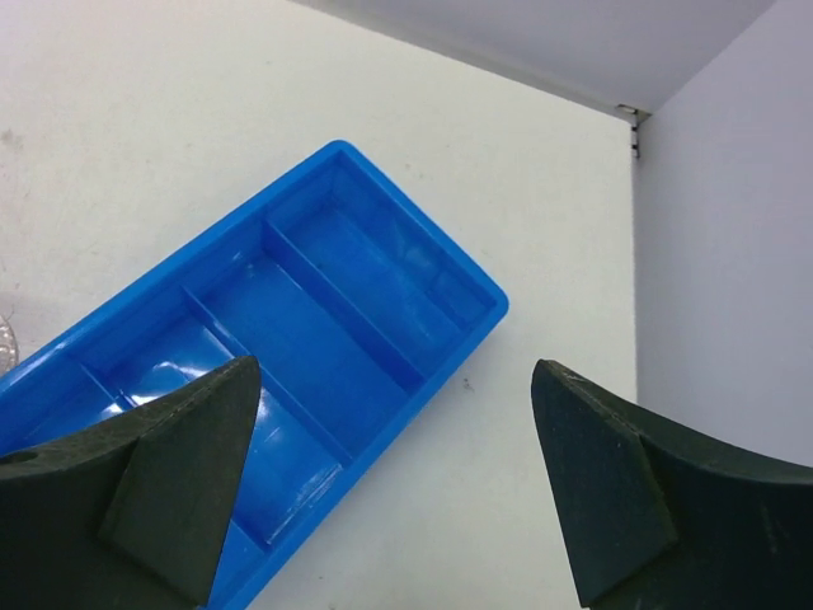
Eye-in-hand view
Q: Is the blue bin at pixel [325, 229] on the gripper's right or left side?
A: Left!
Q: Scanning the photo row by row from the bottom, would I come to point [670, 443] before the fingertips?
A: Yes.
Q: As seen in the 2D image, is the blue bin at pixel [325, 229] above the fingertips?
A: Yes.
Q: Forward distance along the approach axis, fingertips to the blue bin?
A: 275 mm forward.
